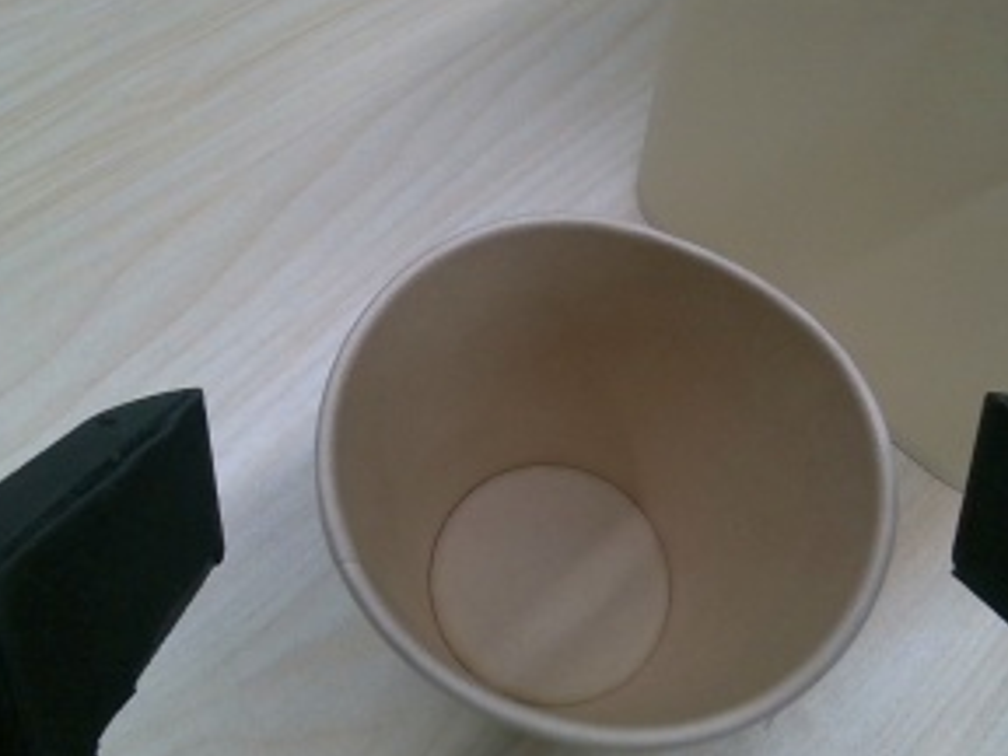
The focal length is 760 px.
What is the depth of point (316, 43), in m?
0.252
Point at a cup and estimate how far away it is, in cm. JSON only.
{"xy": [600, 484], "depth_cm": 18.2}
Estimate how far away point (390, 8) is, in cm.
26.2
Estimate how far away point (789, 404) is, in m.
0.120
